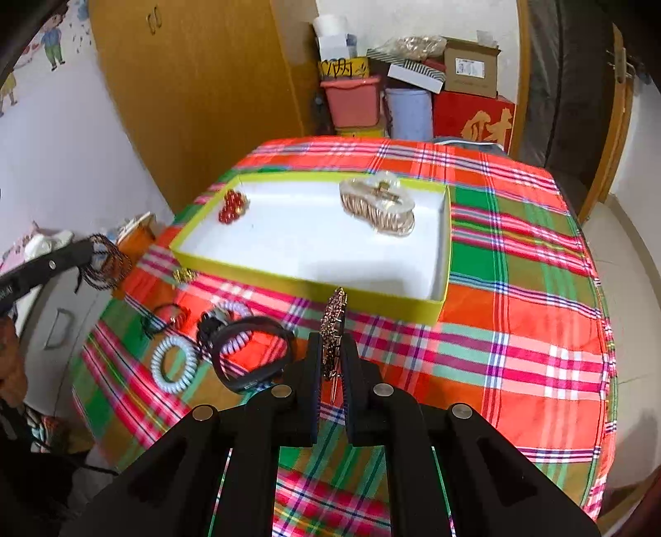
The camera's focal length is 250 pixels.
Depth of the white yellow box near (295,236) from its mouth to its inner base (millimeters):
29
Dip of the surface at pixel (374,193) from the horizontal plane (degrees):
7
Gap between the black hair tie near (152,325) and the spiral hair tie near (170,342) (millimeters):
13
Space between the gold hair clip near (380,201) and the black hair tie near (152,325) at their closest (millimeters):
193
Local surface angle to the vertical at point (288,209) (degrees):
89
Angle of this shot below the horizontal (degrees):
49
